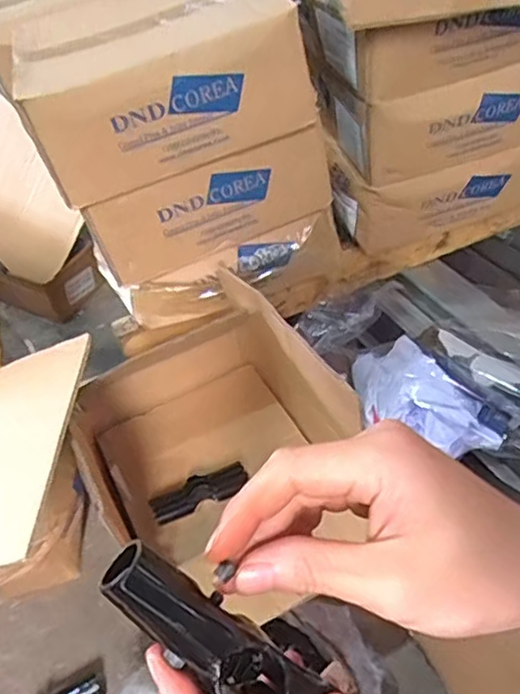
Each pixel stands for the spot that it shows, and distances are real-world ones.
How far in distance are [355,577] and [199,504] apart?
2.033 feet

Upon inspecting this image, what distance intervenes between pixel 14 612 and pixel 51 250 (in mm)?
585

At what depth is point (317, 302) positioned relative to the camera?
1.020m

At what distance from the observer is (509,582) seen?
0.246 m

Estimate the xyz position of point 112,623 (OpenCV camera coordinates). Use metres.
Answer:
(-0.183, 0.345, 0.816)

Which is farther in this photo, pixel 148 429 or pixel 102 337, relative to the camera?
pixel 102 337

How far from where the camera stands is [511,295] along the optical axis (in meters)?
1.031

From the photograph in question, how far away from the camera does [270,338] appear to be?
32.98 inches

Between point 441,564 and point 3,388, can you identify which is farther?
point 3,388

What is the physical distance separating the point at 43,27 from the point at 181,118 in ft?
0.857

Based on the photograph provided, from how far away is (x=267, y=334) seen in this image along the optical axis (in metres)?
0.836

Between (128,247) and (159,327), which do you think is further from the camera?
(159,327)

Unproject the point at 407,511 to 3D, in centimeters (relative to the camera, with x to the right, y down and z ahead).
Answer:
(5.7, 6.3, 24.6)

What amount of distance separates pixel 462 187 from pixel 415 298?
19.8cm

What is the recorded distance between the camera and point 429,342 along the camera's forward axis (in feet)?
2.978

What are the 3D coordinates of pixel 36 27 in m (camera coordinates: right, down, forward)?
(-0.279, -0.400, 0.789)

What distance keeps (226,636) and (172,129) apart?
566mm

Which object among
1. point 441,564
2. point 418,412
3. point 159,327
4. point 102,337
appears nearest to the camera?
point 441,564

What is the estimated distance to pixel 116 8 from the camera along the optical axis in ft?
2.519

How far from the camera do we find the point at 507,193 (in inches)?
39.41

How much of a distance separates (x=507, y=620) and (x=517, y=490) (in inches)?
26.30

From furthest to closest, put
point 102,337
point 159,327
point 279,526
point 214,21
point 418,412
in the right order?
1. point 102,337
2. point 159,327
3. point 418,412
4. point 214,21
5. point 279,526

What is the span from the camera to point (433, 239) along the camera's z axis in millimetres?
1032
